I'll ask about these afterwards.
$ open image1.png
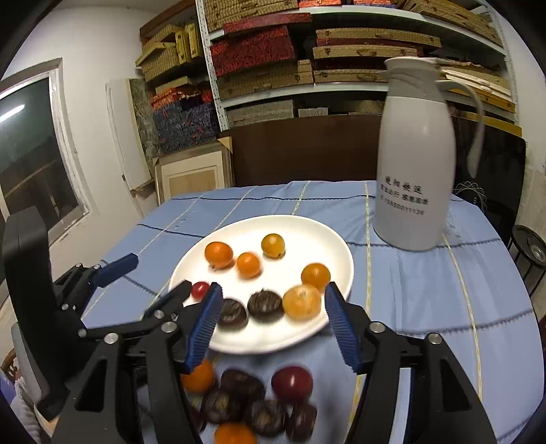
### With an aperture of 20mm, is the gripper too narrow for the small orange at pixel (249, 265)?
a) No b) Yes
b

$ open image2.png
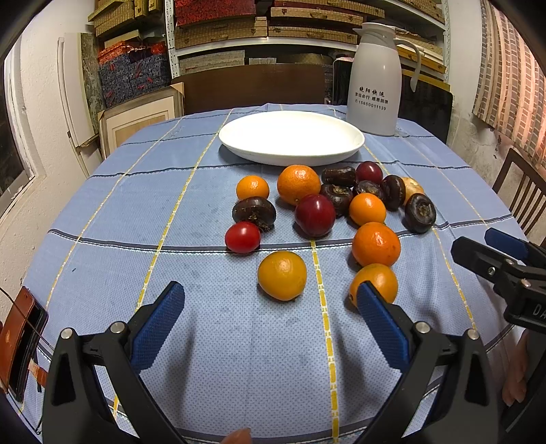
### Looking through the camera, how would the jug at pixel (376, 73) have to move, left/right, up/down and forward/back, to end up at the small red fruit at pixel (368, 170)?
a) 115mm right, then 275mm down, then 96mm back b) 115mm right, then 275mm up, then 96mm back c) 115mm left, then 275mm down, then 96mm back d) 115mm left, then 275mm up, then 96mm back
c

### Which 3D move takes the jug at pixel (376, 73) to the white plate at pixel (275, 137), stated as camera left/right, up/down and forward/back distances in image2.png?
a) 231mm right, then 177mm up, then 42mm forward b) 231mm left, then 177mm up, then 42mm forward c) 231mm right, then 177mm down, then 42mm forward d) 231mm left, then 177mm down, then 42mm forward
d

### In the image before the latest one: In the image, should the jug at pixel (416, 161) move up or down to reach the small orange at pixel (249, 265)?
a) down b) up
a

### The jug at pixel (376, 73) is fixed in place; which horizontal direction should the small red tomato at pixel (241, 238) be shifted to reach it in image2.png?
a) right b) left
a

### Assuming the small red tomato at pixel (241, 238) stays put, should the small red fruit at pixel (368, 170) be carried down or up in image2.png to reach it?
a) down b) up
a

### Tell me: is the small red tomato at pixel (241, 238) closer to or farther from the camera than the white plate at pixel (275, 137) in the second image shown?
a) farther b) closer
b

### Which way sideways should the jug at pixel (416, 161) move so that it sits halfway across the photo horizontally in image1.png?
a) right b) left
b

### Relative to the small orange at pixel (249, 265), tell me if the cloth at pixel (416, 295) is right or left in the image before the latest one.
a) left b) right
b

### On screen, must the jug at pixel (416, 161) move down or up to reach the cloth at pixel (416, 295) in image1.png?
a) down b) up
a

